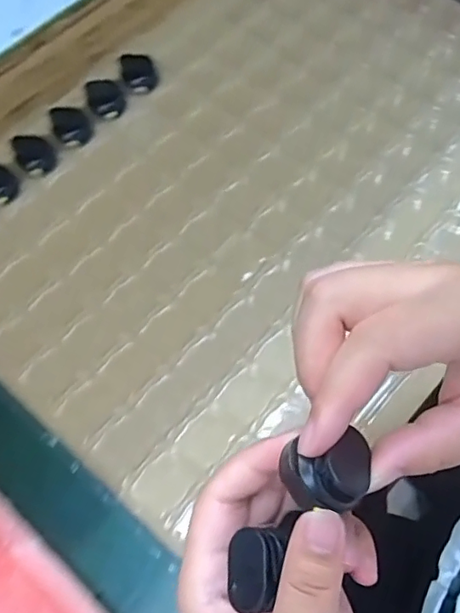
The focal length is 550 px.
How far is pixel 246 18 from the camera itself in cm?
51.1

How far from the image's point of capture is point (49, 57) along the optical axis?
1.543 feet

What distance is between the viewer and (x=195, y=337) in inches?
14.92

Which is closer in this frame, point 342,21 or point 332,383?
point 332,383

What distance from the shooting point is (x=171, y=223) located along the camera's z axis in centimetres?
42.5

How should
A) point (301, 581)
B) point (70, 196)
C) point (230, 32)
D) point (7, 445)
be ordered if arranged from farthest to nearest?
1. point (230, 32)
2. point (70, 196)
3. point (7, 445)
4. point (301, 581)

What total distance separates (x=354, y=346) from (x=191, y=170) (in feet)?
1.000

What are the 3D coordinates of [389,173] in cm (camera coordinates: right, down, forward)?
(13.0, -10.5, 44.5)

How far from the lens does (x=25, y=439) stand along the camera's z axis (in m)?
0.366

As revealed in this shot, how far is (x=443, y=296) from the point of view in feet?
0.572

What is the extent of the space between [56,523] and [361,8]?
489mm

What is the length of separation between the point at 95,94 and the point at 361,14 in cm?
24.5

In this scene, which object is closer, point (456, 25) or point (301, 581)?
point (301, 581)

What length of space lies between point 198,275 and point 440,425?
9.78 inches

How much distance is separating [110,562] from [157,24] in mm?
439

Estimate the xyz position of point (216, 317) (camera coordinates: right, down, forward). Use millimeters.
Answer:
(-8, 9, 388)

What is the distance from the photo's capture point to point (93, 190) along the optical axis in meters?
0.441

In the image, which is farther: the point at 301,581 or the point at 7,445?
the point at 7,445

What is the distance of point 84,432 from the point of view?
36.2cm

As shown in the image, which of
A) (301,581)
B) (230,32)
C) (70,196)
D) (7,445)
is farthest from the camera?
(230,32)

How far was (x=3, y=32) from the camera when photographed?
445mm

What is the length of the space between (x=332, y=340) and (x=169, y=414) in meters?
0.198

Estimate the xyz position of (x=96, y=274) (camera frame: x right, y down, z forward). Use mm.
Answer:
(-94, -21, 413)
